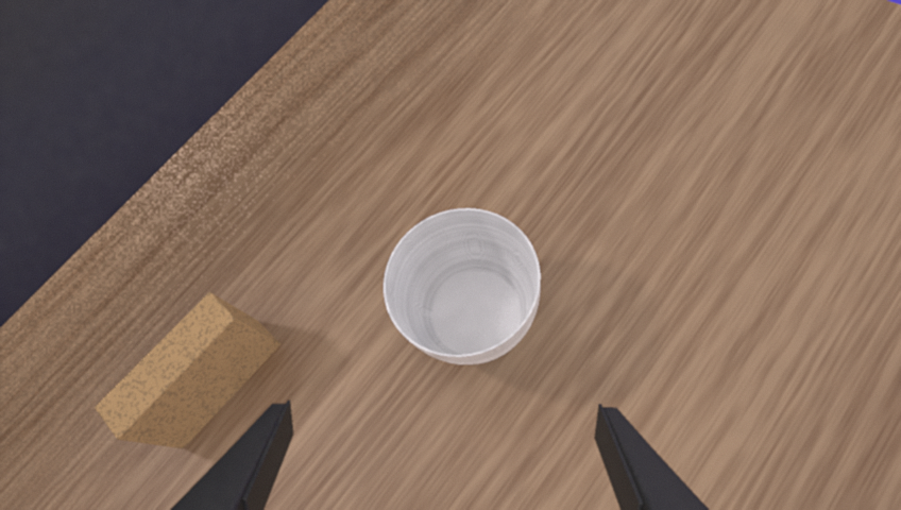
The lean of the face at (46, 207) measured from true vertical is 0°.
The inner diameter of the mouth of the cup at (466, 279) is 10 cm.
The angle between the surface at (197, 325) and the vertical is 90°.
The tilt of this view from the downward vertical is 26°.
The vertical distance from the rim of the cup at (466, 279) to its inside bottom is 7 cm.
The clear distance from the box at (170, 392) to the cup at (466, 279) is 10 cm.
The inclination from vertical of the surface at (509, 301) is 90°.
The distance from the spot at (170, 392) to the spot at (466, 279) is 21 cm.
